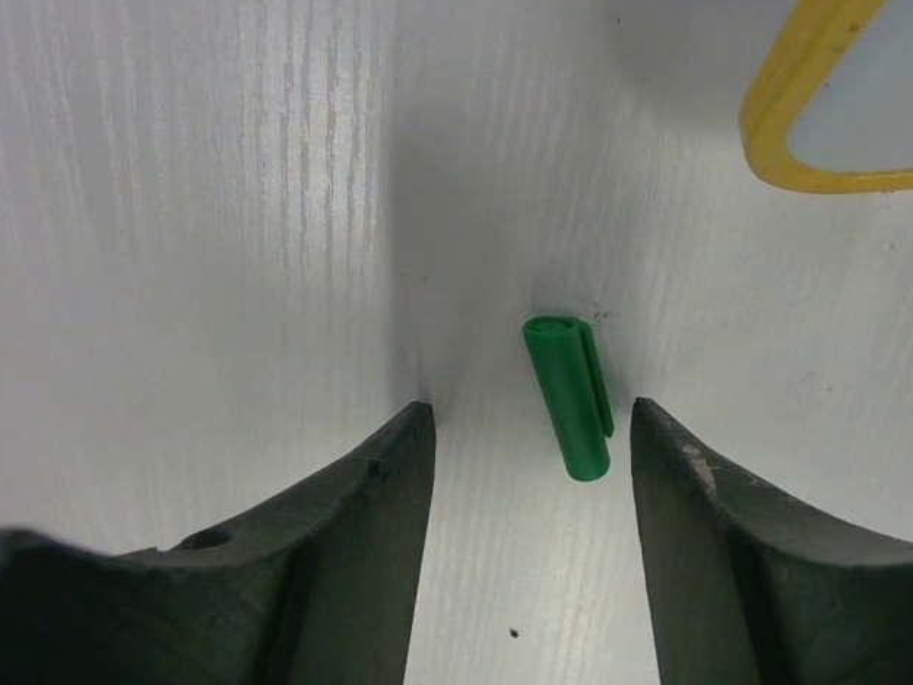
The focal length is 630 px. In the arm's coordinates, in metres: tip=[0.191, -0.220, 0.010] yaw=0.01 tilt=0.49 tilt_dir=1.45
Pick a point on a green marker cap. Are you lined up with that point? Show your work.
Green marker cap: pixel (561, 345)
Going straight down, the gripper lands at: (529, 409)
Error right in the picture ~ 0.006 m
Error up in the picture ~ 0.021 m
Picture right, in the arm's axes = (cos(yaw), sin(yaw)) = (cos(0.01), sin(0.01)) = (1.000, 0.010)
Picture up, in the arm's axes = (-sin(yaw), cos(yaw)) = (-0.010, 1.000)
Move = error right * picture right + error up * picture up = 0.006 * (1.000, 0.010) + 0.021 * (-0.010, 1.000) = (0.006, 0.021) m
Goal = tip + move = (0.191, -0.220) + (0.006, 0.021) = (0.197, -0.199) m
Distance to move = sqrt(0.006**2 + 0.021**2) = 0.022 m
Lined up (within 0.02 m)? 0.022 >= 0.02, so no
